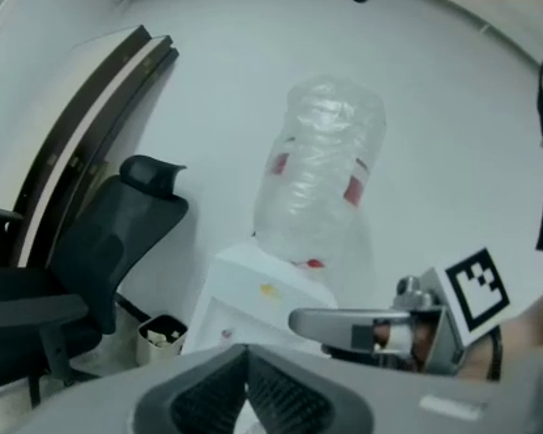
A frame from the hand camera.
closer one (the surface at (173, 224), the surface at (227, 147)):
surface at (173, 224)
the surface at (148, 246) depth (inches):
22
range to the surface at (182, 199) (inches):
27
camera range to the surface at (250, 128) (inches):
34
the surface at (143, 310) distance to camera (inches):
35
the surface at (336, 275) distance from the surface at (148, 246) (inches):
28
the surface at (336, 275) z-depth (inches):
30
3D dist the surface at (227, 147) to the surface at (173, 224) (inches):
18
